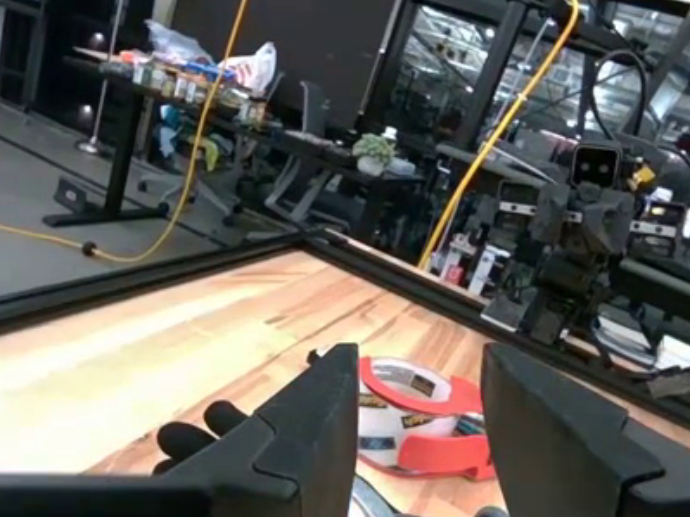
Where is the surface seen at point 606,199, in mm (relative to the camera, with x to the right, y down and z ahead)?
(261, -58, 552)

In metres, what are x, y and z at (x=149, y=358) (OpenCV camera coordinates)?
(-0.153, 0.079, 0.440)

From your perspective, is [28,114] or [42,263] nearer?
[42,263]

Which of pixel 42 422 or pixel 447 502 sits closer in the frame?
pixel 42 422

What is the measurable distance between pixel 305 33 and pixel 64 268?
7.155ft

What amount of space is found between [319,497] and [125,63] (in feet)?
8.861

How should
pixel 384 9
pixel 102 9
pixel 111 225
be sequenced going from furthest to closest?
pixel 102 9 → pixel 384 9 → pixel 111 225

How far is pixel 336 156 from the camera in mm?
2139

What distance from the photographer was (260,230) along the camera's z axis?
11.783 feet

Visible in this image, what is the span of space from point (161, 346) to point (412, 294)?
41.3cm

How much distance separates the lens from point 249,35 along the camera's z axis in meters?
3.770

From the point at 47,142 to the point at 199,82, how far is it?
2.288 meters

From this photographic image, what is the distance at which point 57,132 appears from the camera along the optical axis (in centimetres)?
440.1

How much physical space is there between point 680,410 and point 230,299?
56.5cm

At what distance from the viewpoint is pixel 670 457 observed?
6.0 centimetres

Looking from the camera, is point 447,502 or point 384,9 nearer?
point 447,502

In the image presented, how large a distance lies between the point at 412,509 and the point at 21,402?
0.261m

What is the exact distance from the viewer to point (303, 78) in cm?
370.3

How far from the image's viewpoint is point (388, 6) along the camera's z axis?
349.1 cm

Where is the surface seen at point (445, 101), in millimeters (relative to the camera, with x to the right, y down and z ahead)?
(649, -1015, 3630)

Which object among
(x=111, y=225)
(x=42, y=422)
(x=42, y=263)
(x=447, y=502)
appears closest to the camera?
(x=42, y=422)

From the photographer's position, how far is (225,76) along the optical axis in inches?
99.33

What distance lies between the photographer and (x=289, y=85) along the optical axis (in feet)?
12.262
